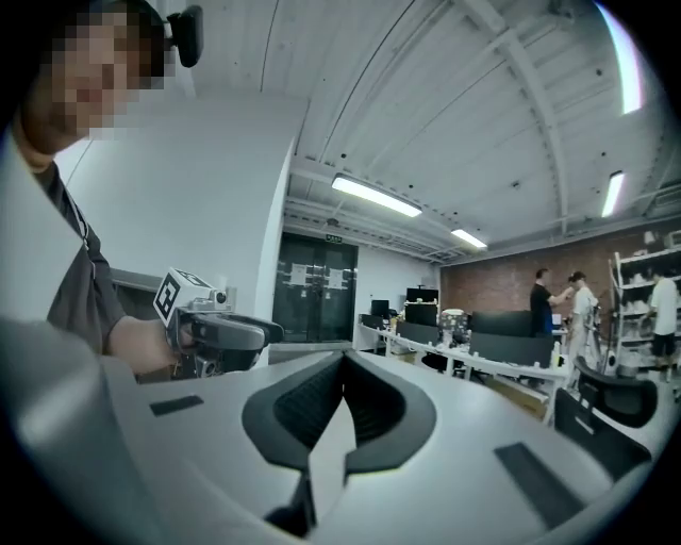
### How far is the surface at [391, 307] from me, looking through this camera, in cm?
409.4 centimetres

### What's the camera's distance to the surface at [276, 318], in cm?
316.4 centimetres

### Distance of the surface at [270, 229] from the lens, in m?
0.917 metres

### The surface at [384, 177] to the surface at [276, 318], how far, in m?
3.235 metres

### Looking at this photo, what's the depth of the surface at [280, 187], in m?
0.970 metres

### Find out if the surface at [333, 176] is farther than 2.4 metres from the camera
no

